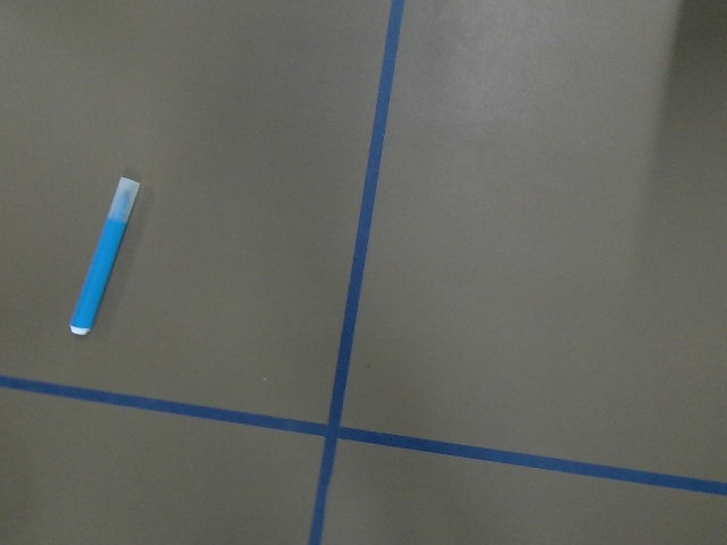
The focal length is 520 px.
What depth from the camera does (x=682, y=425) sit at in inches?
15.91

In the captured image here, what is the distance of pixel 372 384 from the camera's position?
1.372 feet

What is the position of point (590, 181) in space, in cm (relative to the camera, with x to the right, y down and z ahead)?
(17.5, -6.9, 40.5)

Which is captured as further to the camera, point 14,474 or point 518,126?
point 14,474

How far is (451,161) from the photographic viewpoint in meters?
0.411

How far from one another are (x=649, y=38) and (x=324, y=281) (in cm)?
31.3

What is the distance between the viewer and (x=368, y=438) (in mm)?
419

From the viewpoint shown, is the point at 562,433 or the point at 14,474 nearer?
the point at 562,433

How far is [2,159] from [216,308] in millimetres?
218

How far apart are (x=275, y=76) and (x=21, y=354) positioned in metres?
0.312

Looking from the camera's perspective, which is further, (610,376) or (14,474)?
(14,474)

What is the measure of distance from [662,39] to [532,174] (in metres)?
0.142

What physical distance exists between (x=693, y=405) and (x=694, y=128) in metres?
0.213

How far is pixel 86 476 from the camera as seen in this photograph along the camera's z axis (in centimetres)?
43.5

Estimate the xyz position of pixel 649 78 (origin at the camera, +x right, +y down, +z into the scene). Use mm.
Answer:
(219, -147, 401)

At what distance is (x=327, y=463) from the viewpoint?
0.422 meters

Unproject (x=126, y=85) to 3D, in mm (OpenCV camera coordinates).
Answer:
(-193, -151, 426)

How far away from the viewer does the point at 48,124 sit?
43.0cm

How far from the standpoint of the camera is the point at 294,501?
0.424 meters

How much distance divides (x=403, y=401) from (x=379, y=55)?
0.275 meters

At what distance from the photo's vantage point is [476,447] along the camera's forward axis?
0.414m
